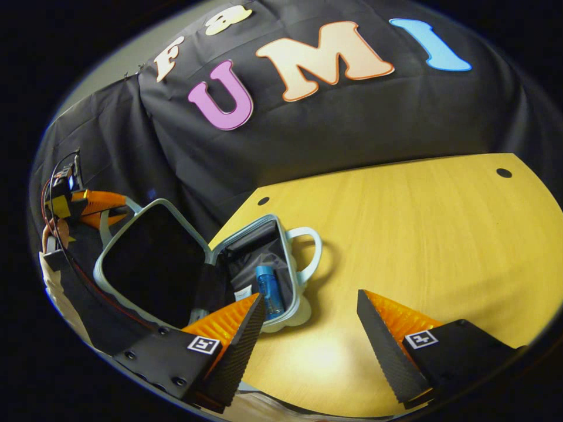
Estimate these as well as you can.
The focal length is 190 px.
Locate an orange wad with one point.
I don't see the orange wad anywhere in the frame.
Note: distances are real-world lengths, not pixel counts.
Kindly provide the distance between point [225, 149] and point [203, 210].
About 54.5 cm.
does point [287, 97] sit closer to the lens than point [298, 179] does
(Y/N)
Y.
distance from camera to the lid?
Approximately 32.1 cm.
